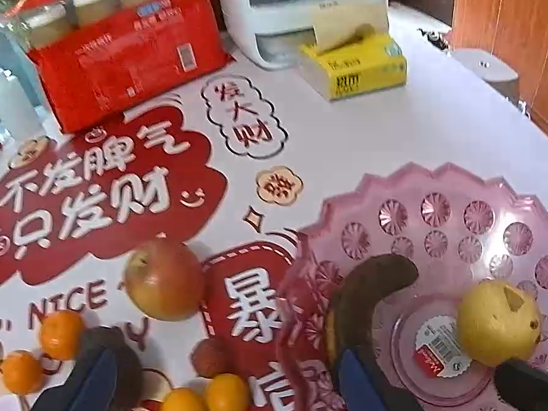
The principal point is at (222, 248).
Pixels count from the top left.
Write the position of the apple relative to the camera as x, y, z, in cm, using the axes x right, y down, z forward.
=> (-4.6, 1.9, 29.1)
